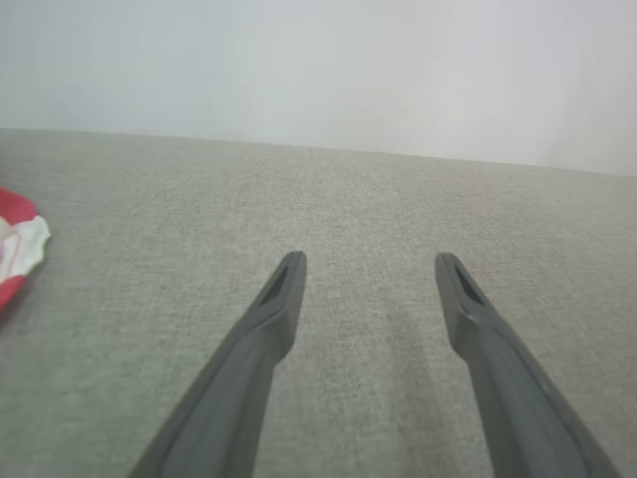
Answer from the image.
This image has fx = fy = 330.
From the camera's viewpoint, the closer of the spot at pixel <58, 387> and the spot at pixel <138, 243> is the spot at pixel <58, 387>.
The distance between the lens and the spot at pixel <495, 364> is 0.064 m.
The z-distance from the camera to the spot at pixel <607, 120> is 0.518 m.
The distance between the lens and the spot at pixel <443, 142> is 0.502 m.
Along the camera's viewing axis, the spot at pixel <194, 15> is 0.381 m out.
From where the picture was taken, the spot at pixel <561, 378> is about 0.107 m away.
